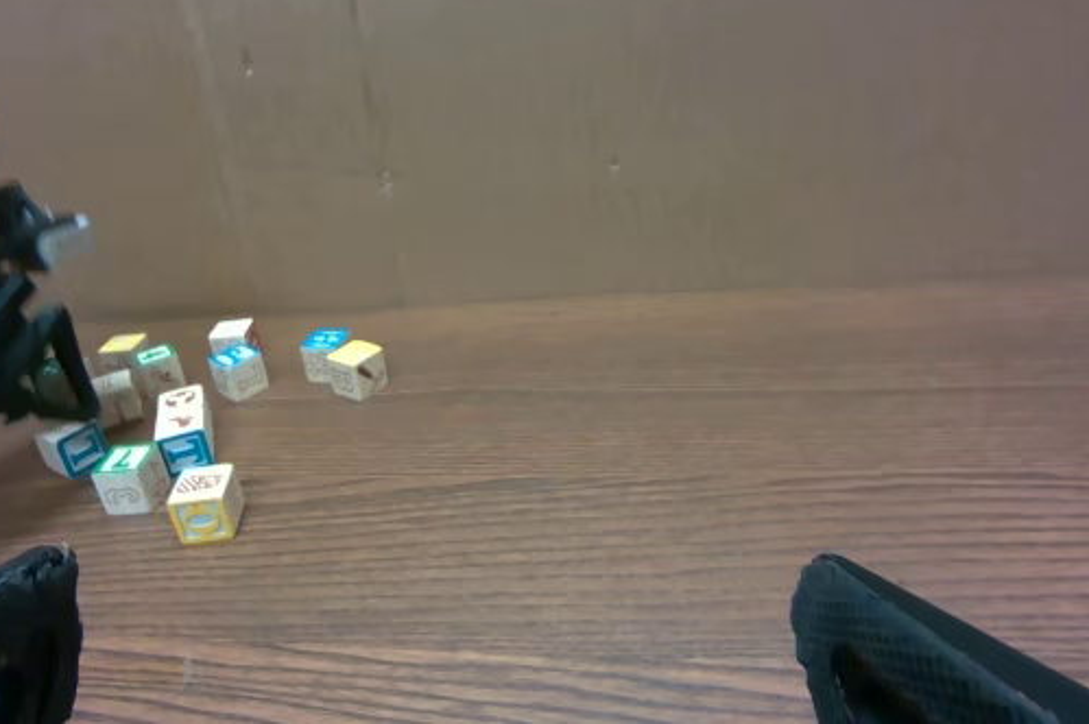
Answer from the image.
How far should the jaws open to grab the cube @ 358,360? Round it.
4 cm
